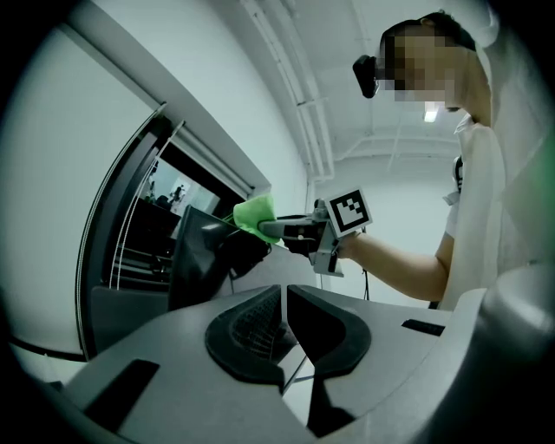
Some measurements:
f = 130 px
sensor-to-pixel (291, 142) distance: 1.59 metres
camera-to-pixel (320, 125) distance: 1.38 metres
pixel (382, 273) depth estimate: 0.19 metres
